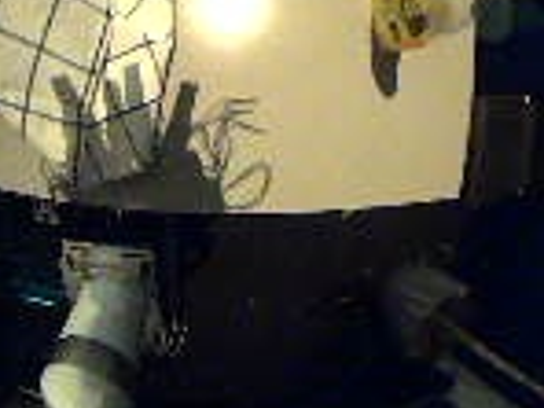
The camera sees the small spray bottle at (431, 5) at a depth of 18.8 centimetres.
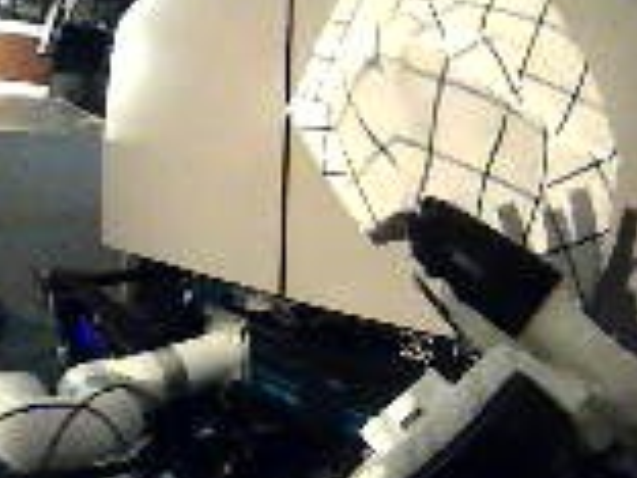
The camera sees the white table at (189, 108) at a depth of 59.2 centimetres.
